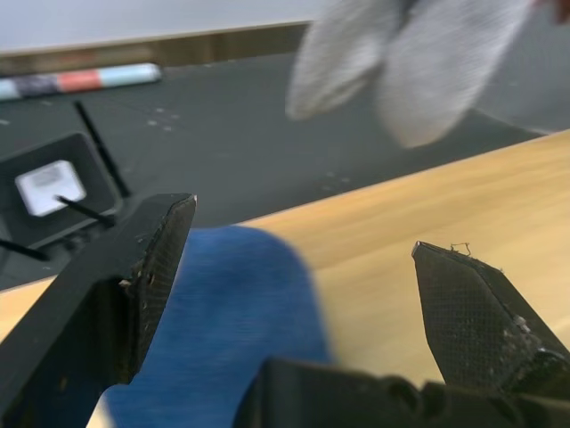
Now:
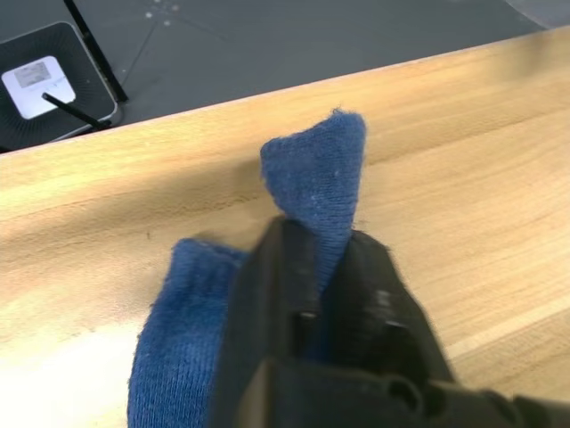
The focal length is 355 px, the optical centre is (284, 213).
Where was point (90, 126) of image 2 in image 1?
[93, 220]
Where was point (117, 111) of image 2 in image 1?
[121, 205]
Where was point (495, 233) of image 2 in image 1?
hidden
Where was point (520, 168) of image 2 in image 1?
hidden
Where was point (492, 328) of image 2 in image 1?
hidden
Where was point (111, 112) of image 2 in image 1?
[116, 208]
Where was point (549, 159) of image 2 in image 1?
hidden
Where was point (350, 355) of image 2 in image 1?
on the gripper
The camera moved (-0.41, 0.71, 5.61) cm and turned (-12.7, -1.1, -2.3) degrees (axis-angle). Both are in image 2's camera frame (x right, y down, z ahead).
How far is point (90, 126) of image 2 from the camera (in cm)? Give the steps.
In image 1: (93, 220)
Lens distortion: small
Corrected for the turn = (93, 220) rotated by (12.7, 1.1, 2.3) degrees = (99, 133)
Parallax in x = 99 − 90 = 9 px, too small to triangulate
Estimated depth ≈ 77.5 cm
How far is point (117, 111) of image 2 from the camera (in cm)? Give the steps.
In image 1: (121, 205)
Lens distortion: small
Corrected for the turn = (121, 205) rotated by (12.7, 1.1, 2.3) degrees = (126, 118)
Parallax in x = 126 − 117 = 9 px, too small to triangulate
Estimated depth ≈ 83.2 cm
